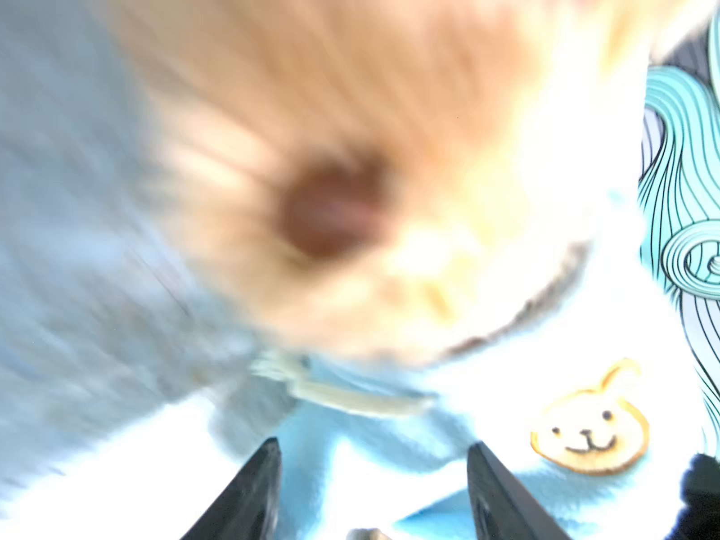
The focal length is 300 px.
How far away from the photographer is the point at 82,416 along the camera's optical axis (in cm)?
9.6

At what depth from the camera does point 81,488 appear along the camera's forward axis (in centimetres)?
9.7

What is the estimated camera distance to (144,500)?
10.7cm

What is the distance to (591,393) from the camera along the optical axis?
0.313 feet

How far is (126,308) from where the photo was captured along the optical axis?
100 mm

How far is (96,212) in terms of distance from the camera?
0.095 meters

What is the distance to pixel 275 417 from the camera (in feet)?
0.434

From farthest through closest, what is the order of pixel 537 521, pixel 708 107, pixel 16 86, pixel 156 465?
pixel 708 107 → pixel 156 465 → pixel 16 86 → pixel 537 521

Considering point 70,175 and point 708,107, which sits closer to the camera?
point 70,175

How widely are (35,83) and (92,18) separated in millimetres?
23

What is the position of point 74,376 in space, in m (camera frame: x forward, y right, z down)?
(0.095, -0.086, 0.030)

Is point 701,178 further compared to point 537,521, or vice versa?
point 701,178

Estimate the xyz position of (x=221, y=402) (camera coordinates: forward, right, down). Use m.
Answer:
(0.120, -0.054, 0.048)

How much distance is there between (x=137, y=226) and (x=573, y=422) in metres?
0.155

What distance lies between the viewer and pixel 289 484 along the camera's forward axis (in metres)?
0.103

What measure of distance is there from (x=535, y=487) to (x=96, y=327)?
150mm
